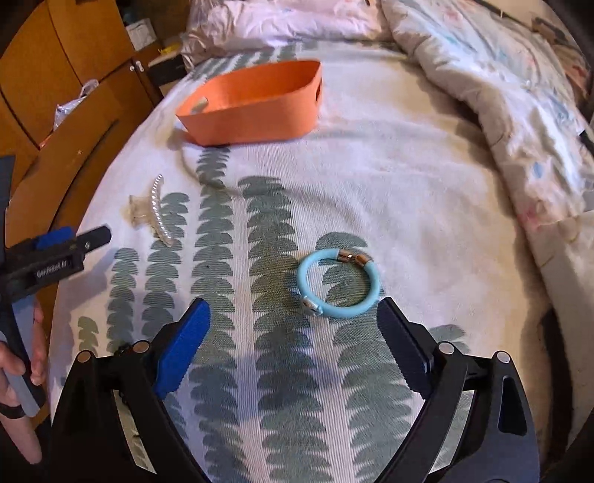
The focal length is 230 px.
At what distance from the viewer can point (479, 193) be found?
0.197m

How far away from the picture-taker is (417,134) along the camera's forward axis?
24.8 centimetres

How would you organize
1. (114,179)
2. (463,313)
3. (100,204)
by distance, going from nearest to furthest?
(463,313), (100,204), (114,179)

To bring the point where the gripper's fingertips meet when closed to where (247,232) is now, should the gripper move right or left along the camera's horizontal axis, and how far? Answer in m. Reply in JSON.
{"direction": "left", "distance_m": 0.046}

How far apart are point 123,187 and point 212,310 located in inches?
10.17

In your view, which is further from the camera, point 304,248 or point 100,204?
point 100,204

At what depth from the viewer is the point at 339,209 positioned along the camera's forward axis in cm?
20.7

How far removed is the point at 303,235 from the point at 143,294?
0.596 feet

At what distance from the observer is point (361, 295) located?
0.165 metres

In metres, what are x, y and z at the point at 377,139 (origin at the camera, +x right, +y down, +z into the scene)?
(0.104, -0.123, 0.254)

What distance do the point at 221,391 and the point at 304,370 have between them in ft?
0.234

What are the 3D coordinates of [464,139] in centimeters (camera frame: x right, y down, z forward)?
(24.7, -14.2, 24.0)

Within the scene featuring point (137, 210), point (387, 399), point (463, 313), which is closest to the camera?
point (387, 399)

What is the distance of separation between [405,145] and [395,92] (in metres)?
0.175

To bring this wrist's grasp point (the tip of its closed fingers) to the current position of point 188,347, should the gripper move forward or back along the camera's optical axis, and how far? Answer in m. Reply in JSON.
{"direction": "back", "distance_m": 0.046}

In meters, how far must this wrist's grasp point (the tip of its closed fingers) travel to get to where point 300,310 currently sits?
0.047

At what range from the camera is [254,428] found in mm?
127

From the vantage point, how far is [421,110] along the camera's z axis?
287 mm

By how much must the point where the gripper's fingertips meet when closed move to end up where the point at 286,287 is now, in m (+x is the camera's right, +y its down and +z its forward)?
(-0.006, 0.003, 0.055)

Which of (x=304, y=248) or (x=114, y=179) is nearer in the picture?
(x=304, y=248)

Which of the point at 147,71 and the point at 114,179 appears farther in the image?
the point at 147,71

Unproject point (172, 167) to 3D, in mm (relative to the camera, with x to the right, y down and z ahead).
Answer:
(-177, -104, 292)

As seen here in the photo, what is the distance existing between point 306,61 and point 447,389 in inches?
14.84

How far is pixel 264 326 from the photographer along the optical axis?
0.173m

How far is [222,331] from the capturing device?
0.579ft

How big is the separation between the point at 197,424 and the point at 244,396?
0.059 m

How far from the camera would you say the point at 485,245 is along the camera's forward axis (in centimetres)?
17.3
